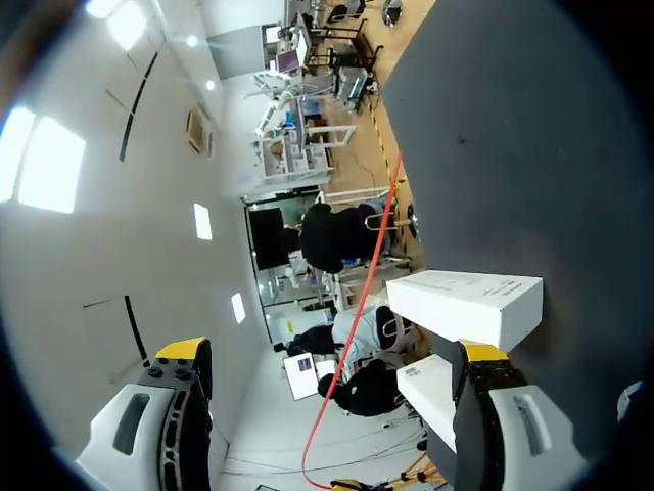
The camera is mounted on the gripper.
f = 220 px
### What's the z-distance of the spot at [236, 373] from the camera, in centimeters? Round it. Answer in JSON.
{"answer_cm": 324}

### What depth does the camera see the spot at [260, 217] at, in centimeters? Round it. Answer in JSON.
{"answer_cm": 210}

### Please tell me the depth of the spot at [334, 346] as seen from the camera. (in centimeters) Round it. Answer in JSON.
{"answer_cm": 134}

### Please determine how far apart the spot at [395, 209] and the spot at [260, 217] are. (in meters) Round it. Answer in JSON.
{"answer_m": 1.38}

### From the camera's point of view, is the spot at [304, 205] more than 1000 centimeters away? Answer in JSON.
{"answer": false}

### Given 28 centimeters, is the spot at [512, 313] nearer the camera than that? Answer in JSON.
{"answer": true}

